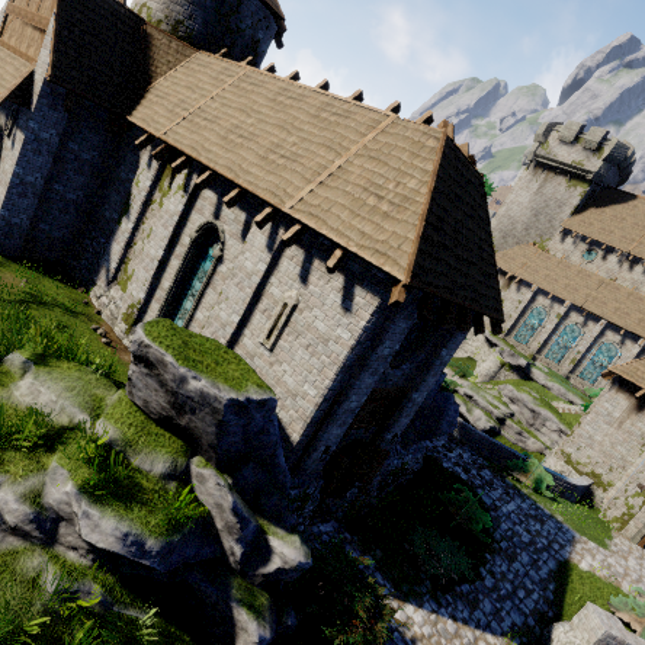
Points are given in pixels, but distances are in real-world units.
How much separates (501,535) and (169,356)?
14951 millimetres

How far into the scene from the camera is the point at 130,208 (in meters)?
14.7

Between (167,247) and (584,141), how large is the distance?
150 ft

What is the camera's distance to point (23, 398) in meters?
7.98

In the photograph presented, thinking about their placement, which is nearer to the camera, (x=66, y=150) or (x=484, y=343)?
(x=66, y=150)

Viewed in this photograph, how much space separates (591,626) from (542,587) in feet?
7.34

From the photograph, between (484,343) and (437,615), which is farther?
(484,343)

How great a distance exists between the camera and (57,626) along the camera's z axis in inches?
263

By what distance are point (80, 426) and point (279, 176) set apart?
7.27 m

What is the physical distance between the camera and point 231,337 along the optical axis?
11.7 meters

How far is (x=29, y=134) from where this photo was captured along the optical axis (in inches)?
530

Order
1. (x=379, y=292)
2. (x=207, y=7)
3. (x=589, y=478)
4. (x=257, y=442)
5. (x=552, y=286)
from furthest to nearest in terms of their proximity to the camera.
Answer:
(x=552, y=286) > (x=589, y=478) > (x=207, y=7) > (x=379, y=292) > (x=257, y=442)

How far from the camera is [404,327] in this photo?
10.7 meters

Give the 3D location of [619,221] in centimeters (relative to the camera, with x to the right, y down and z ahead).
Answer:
(2674, -926, 4568)

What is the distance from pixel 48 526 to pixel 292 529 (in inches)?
172

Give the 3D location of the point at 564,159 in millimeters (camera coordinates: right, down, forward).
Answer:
(22715, -15631, 47074)

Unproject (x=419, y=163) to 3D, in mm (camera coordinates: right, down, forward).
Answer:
(2071, -3521, 10534)

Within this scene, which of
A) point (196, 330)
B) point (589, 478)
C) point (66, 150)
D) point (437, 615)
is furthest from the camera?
point (589, 478)

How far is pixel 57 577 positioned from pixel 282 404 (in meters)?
5.46

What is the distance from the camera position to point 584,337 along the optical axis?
140 ft

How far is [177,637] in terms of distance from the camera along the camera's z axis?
300 inches

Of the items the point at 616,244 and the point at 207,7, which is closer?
the point at 207,7

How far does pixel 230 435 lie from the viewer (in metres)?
8.24
